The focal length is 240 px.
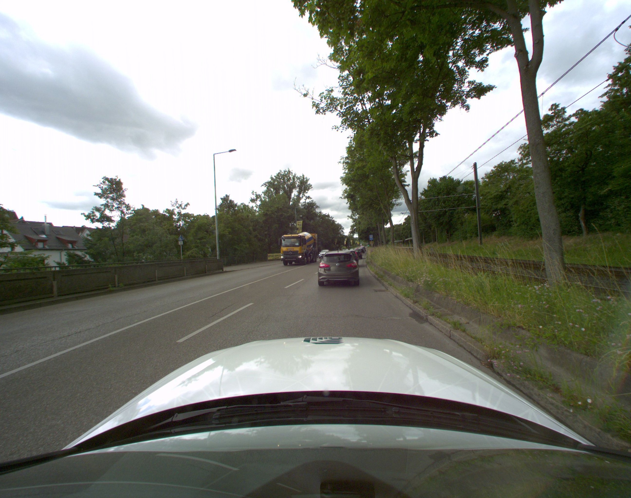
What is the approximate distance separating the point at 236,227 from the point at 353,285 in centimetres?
2674

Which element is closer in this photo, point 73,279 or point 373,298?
point 373,298

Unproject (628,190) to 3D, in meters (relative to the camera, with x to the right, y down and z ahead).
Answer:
(18.49, -3.36, 14.13)

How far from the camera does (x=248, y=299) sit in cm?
750

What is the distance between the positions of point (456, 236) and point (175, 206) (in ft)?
143

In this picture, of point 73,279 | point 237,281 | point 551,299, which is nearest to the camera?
point 551,299

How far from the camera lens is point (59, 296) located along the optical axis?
795 cm

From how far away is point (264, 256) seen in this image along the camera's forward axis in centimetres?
4065

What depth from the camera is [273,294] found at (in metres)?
8.31

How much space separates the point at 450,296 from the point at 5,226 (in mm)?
21364

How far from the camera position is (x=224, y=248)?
104 ft

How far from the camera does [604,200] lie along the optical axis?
618 inches

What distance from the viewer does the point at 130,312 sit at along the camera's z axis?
6.21 metres

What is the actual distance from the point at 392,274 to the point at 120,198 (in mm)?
21982

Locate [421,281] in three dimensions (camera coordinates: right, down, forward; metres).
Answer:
(2.74, 0.91, 6.37)

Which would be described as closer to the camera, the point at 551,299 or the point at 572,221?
the point at 551,299

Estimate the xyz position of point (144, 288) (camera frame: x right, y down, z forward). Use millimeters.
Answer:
(-7919, 1816, 10674)

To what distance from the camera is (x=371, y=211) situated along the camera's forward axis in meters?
37.5

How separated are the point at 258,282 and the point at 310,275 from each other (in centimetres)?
389

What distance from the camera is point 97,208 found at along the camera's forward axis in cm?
1939

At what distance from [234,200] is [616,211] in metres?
41.3

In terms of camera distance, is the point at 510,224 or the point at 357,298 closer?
the point at 357,298

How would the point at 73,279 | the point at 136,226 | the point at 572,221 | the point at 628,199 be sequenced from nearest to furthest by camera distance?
the point at 73,279 → the point at 628,199 → the point at 572,221 → the point at 136,226
